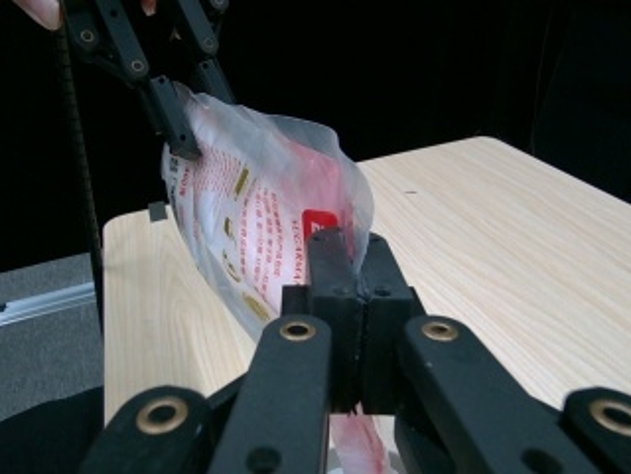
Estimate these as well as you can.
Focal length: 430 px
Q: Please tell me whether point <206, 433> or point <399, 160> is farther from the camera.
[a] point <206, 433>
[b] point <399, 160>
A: [b] point <399, 160>
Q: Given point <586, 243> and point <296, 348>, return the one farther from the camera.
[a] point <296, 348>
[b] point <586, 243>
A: [b] point <586, 243>
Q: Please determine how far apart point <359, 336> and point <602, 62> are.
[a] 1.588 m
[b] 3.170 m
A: [a] 1.588 m
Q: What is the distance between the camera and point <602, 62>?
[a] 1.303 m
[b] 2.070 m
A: [a] 1.303 m
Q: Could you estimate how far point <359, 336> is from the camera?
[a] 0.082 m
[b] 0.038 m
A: [a] 0.082 m
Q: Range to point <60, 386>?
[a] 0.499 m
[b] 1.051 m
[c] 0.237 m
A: [b] 1.051 m
